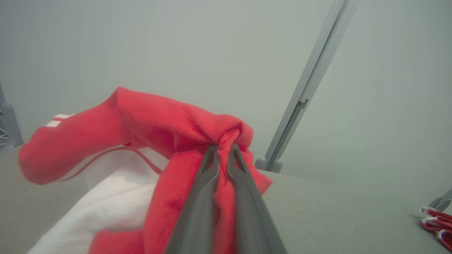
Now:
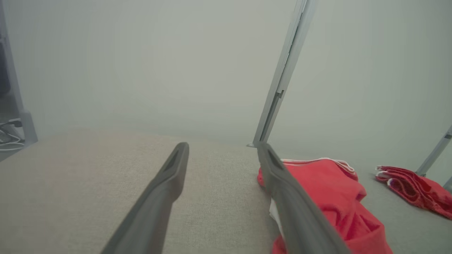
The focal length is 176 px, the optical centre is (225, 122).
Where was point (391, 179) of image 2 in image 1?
[443, 230]
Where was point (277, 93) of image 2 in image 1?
[299, 102]
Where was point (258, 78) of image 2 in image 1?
[280, 83]
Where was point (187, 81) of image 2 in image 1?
[194, 82]
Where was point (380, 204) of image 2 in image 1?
out of view
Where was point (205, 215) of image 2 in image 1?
out of view
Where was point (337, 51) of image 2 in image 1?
[377, 57]
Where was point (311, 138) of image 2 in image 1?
[332, 155]
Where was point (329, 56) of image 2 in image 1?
[367, 62]
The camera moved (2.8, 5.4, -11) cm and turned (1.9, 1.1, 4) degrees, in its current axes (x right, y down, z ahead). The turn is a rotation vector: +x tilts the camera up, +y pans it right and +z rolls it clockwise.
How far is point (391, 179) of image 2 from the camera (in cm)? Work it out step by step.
Match in image 1: (443, 230)
Lens distortion: too large to triangulate
Depth ~ 42.6 cm
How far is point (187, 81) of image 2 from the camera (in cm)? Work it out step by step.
Match in image 1: (194, 82)
Lens distortion: small
With the camera's turn undone = (194, 82) rotated by (-1.9, -1.1, -4) degrees = (188, 90)
Disparity in y = 90 - 81 = 9 px, too small to triangulate
Depth ~ 67.4 cm
